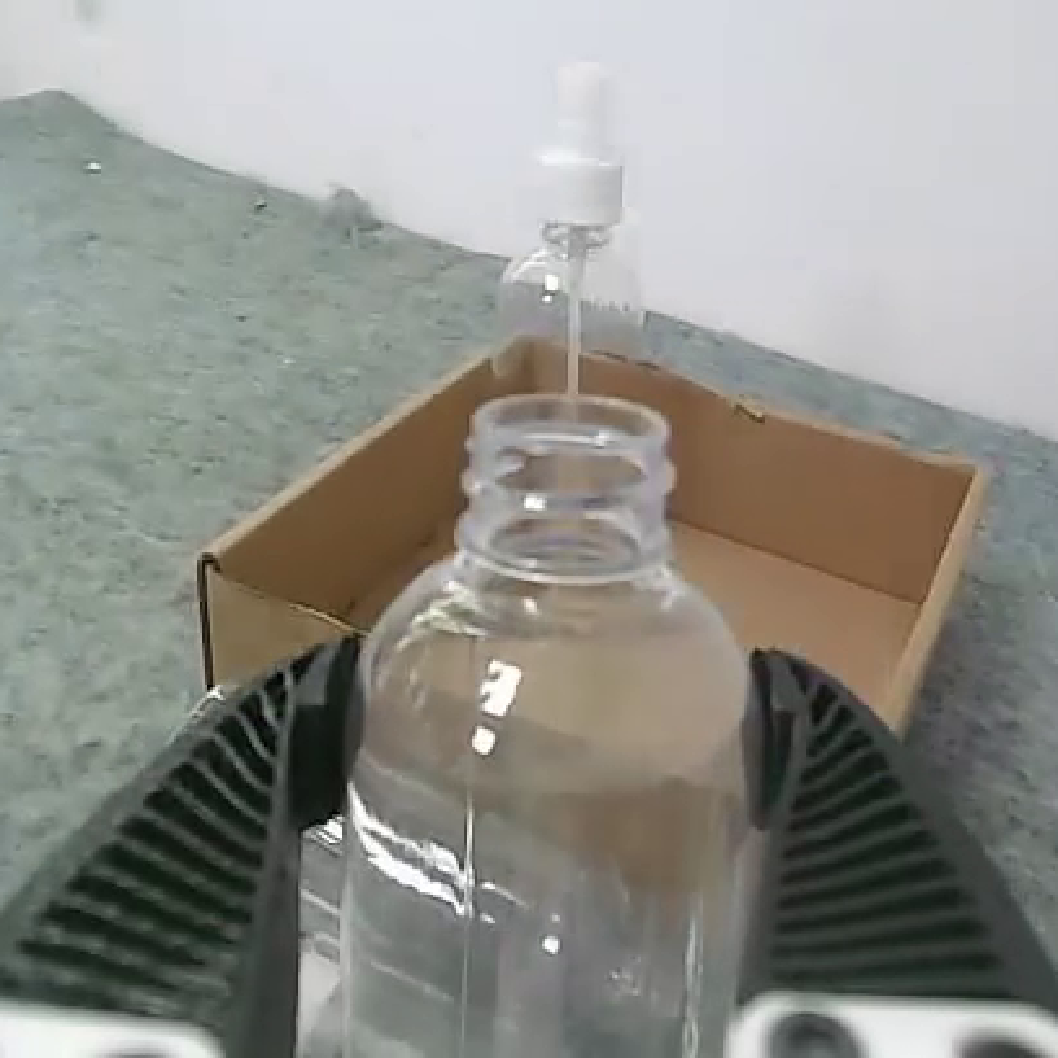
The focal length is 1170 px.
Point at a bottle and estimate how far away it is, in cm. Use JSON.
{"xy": [548, 851], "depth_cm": 11.2}
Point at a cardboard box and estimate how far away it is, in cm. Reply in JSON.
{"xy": [823, 532], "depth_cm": 35.8}
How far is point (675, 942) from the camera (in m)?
0.117
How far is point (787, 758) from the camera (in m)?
0.112
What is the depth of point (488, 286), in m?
0.534
